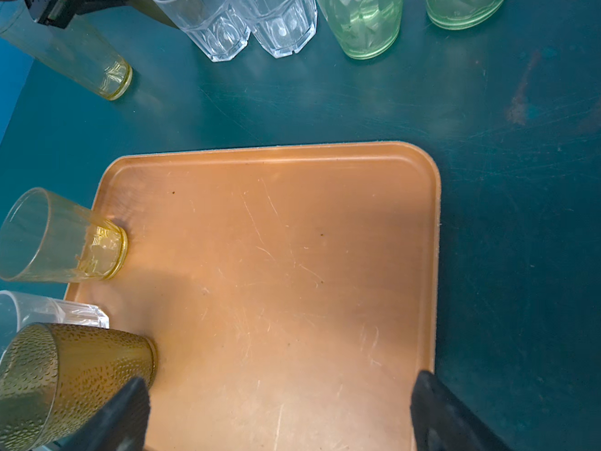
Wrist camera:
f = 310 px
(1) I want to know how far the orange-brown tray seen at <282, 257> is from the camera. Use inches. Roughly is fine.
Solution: 10 inches.
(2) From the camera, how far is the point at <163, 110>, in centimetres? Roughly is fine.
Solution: 38 centimetres.
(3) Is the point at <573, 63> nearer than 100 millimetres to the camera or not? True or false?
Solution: False.
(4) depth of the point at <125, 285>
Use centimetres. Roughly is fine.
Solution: 32 centimetres.
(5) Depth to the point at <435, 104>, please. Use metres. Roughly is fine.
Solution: 0.26 metres.
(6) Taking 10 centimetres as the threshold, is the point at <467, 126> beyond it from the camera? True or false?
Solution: True.
